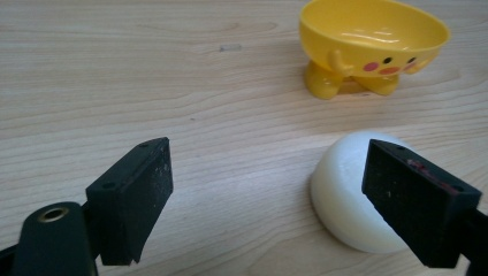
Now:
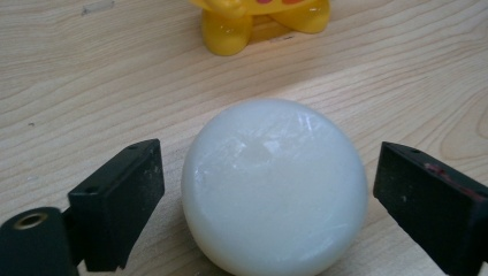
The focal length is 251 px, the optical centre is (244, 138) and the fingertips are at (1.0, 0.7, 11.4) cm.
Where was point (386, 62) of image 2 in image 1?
[437, 125]
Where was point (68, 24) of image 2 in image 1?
[211, 56]
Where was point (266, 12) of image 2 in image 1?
[363, 76]
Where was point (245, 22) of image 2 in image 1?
[340, 79]
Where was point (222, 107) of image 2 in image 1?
[322, 134]
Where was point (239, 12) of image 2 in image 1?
[349, 73]
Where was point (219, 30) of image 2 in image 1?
[321, 81]
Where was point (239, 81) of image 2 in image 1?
[333, 118]
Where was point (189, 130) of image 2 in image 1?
[300, 145]
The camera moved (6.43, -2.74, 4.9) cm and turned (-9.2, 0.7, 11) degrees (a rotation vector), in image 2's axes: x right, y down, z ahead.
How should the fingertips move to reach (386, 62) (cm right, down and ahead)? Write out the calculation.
Match in image 1: (437, 125)
Lens distortion: small
With the camera's turn undone = (437, 125) rotated by (9.2, -0.7, -11) degrees = (428, 47)
Shift in x = 428 - 386 = 42 px
Pixels from centre = 428 - 244 = 184 px
Depth = (focal length * move right - pixels from centre * move ahead) / shift = (251 * 6.43 - 184 * 4.9) / 42 = (1613.93 - 901.6) / 42 = 712.33 / 42 = 17.0 cm
Right of the camera ≈ 9.8 cm
Down from the camera ≈ -5.2 cm
From the fingertips = (right, down, depth) - fingertips = (9.8, -5.2, 17.0) - (1.0, 0.7, 11.4) = (8.8, -5.9, 5.6) cm
Between the fingers? no
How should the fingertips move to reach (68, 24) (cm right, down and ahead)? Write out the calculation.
Match in image 1: (211, 56)
Lens distortion: small
With the camera's turn undone = (211, 56) rotated by (9.2, -0.7, -11) degrees = (185, 17)
Shift in x = 185 - 68 = 117 px
Pixels from centre = 185 - 244 = -59 px
Depth = (focal length * move right - pixels from centre * move ahead) / shift = (251 * 6.43 - (-59) * 4.9) / 117 = (1613.93 - (-289.1)) / 117 = 1903.03 / 117 = 16.3 cm
Right of the camera = (x - centre x) * depth / focal length = (68 - 244) * 16.3 / 251 = -11.4 cm
Down from the camera = (y - centre y) * depth / focal length = (24 - 138) * 16.3 / 251 = -7.4 cm
From the fingertips = (right, down, depth) - fingertips = (-11.4, -7.4, 16.3) - (1.0, 0.7, 11.4) = (-12.4, -8.1, 4.9) cm
Between the fingers? no
